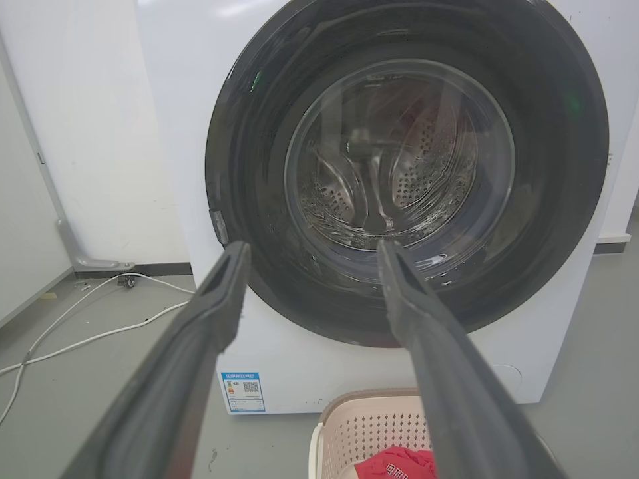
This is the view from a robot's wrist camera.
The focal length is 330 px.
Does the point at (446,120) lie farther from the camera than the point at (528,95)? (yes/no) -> Yes
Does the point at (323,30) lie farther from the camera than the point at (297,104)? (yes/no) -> No
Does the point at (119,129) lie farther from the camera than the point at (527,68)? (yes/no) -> Yes
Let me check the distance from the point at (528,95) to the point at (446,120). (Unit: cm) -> 10.0 centimeters
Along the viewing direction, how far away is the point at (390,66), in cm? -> 38.0 centimeters
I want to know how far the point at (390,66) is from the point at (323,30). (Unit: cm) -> 9.2 centimeters
